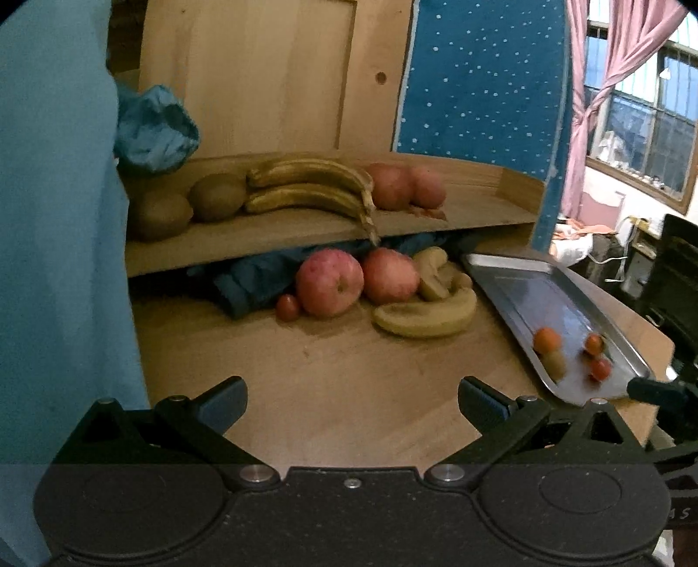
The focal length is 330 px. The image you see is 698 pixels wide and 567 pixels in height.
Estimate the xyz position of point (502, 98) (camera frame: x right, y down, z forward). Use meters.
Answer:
(0.288, -0.387, 0.488)

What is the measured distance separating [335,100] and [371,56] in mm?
86

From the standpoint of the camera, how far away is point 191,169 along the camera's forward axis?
30.7cm

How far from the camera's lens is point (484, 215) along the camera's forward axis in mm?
487

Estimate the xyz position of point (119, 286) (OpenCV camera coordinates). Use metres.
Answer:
(-0.149, -0.009, 0.172)

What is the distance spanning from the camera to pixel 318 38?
0.313m

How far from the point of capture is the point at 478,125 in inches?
20.31

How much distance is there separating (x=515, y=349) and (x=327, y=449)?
224 mm

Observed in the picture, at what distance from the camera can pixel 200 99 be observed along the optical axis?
297mm

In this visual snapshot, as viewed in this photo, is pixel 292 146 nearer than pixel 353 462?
No

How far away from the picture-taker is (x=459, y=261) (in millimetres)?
469

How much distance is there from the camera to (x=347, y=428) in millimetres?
216

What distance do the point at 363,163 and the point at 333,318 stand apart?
0.232 meters

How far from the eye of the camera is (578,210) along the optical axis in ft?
6.913

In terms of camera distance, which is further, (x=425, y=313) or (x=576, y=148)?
(x=576, y=148)

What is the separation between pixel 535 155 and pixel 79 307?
2.568 ft

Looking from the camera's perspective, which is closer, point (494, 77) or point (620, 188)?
point (494, 77)

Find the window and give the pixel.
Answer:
[633,131]
